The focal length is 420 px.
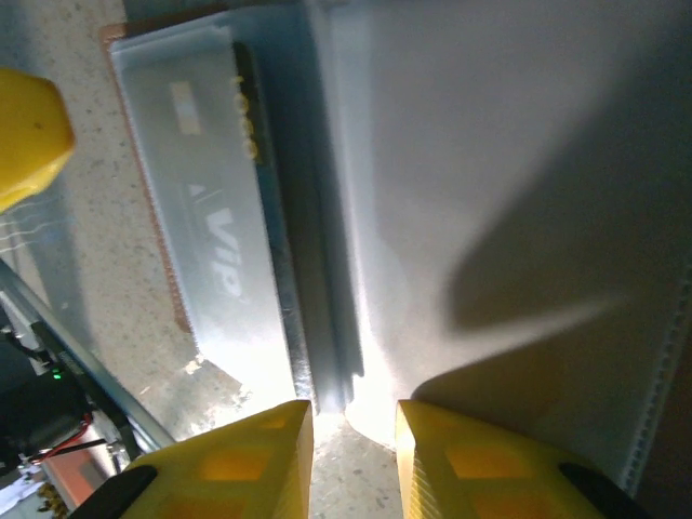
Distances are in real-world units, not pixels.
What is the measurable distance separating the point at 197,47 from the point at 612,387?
9.6 centimetres

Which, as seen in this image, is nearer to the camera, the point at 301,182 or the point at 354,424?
the point at 301,182

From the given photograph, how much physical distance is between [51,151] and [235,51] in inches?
1.91

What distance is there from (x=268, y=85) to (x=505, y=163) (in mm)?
45

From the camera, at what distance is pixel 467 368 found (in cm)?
8.5

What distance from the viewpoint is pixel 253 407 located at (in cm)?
17.0

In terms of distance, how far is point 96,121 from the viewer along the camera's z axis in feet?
0.528

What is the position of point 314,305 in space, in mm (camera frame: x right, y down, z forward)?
(-8, 9, 96)

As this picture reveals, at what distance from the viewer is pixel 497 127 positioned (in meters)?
0.065

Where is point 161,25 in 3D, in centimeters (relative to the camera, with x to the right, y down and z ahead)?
(-4.9, -6.3, 11.0)

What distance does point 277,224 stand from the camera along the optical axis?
0.088 metres

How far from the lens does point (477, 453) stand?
0.230 feet

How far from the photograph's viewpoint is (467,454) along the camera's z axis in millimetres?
70

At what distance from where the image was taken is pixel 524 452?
0.067m

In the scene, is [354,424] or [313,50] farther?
[354,424]

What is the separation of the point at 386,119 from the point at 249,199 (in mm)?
34
